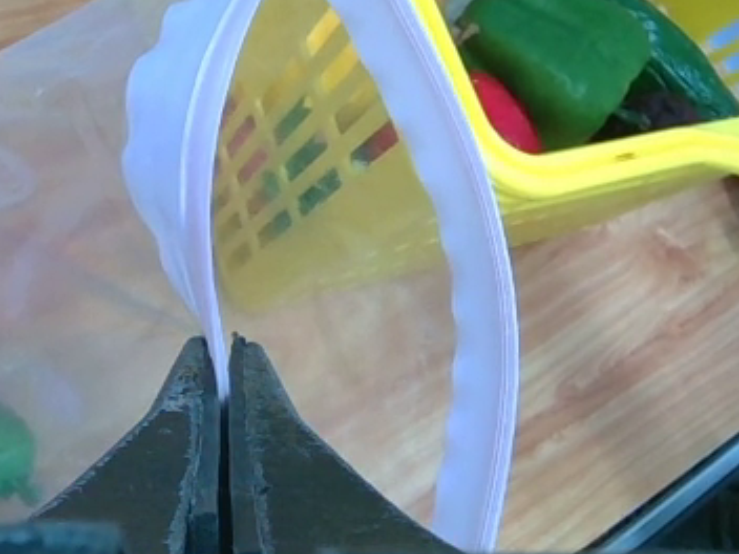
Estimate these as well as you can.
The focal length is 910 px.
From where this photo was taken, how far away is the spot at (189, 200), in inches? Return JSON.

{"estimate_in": 5.2}

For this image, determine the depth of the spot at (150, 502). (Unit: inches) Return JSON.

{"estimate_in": 3.3}

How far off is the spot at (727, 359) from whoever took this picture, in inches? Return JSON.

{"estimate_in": 24.5}

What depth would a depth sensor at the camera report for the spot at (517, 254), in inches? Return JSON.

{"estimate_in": 22.3}

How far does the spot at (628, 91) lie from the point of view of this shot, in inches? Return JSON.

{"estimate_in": 18.7}

